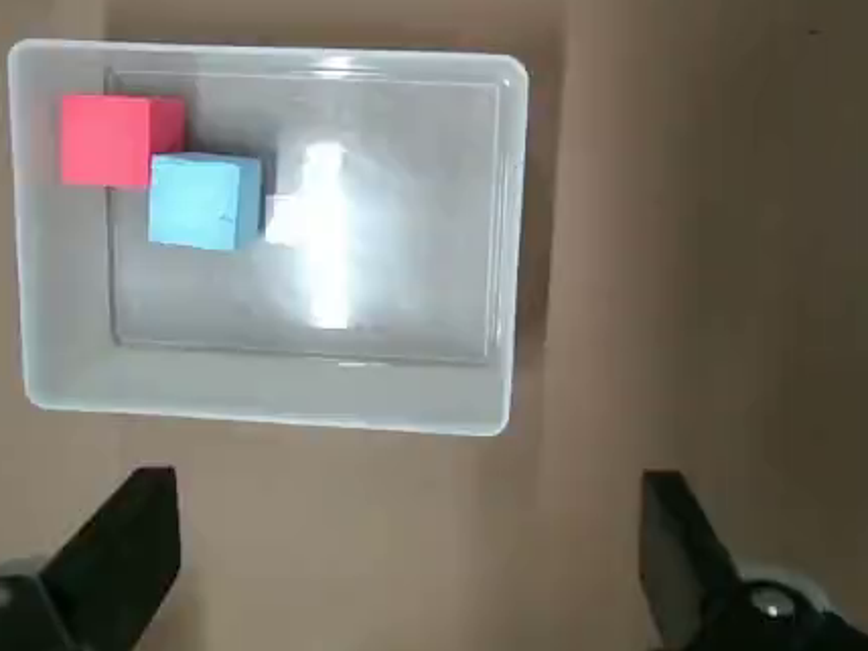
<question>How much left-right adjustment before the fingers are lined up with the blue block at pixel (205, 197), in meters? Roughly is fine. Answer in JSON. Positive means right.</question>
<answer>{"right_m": -0.17}</answer>
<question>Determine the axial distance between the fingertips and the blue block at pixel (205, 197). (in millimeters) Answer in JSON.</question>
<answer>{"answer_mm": 383}</answer>
